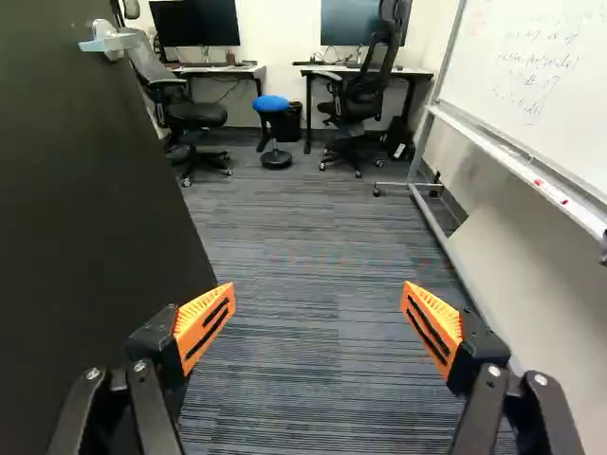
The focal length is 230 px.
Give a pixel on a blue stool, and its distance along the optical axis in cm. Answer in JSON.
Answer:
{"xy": [272, 106], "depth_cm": 188.7}

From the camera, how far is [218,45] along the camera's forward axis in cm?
227.3

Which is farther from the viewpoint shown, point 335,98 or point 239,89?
point 239,89

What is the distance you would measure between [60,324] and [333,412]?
2.701 feet

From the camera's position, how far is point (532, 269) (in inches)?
34.75

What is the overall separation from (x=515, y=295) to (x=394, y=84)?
8.171 ft

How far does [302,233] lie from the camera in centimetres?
153.2

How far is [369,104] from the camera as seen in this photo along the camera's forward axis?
1.910 meters

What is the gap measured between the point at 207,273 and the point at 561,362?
1.394 meters

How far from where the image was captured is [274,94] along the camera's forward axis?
8.939ft

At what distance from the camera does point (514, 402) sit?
0.098 m

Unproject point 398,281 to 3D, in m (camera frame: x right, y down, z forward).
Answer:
(0.480, 0.240, 1.244)

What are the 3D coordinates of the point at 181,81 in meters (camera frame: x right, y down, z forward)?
(-0.904, -1.088, 1.552)

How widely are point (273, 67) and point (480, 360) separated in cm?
318.9

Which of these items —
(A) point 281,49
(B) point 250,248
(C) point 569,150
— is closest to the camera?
(C) point 569,150

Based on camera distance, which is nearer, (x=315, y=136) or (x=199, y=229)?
(x=199, y=229)

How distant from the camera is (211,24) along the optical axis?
213.5 centimetres

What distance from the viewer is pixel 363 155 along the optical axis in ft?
8.324
